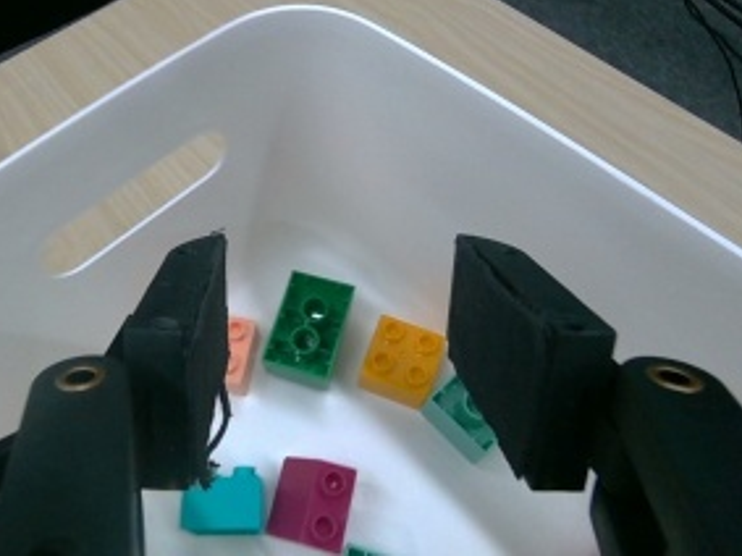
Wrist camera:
[request] To slide the orange brick seen at 242,326 toward the centre of the photo, which side of it should I push, right or left?
[reply] Left.
[request] To put the orange brick seen at 242,326 at the image centre by turning the camera, should the camera turn left or right?
[reply] Left.
